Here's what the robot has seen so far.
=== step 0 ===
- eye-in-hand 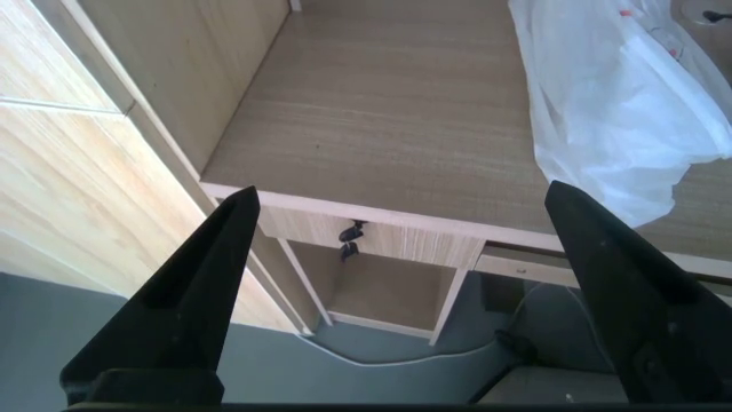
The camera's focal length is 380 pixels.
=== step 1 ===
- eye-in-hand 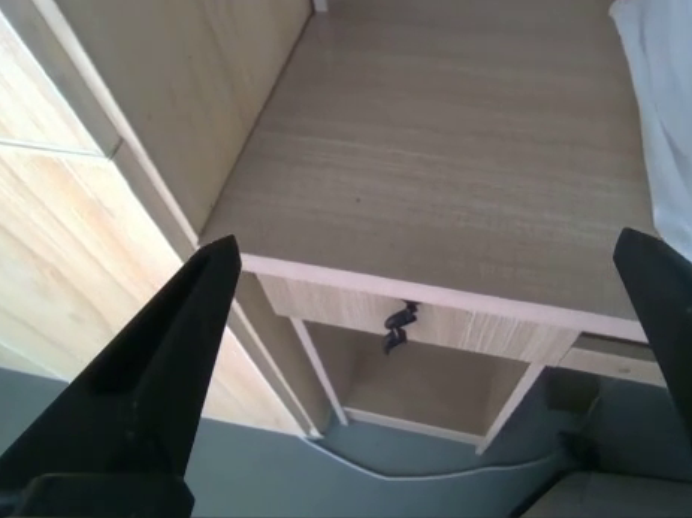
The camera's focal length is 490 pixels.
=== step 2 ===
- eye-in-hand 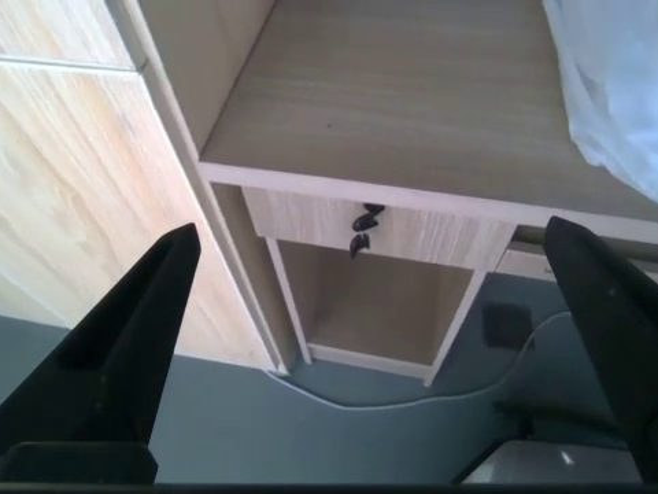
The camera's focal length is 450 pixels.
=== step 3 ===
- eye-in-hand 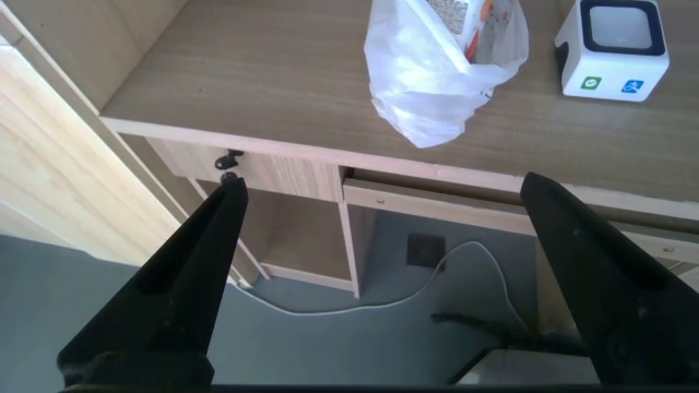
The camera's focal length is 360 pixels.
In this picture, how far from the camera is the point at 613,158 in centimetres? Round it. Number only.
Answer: 39
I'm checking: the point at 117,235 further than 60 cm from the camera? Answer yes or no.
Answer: Yes.
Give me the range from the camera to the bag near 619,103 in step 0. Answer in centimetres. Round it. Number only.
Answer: 28
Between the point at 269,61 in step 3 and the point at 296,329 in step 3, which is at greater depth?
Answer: point at 296,329 in step 3
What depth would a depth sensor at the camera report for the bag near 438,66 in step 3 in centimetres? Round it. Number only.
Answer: 32
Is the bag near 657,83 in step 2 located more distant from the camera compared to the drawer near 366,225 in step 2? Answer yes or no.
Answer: No.
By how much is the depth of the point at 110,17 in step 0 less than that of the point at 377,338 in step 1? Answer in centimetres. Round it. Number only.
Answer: 69
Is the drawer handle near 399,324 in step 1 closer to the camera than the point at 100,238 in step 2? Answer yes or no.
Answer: Yes.
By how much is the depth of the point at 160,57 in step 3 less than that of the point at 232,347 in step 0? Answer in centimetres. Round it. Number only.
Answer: 51
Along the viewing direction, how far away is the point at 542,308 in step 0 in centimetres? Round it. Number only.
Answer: 101
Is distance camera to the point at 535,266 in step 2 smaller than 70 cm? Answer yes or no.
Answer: Yes.
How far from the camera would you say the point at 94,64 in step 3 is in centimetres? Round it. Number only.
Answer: 45
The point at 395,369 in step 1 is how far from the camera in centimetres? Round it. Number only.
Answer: 93
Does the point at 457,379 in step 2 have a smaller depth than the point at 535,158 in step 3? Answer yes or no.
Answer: No.
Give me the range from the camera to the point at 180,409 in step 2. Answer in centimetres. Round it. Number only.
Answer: 101
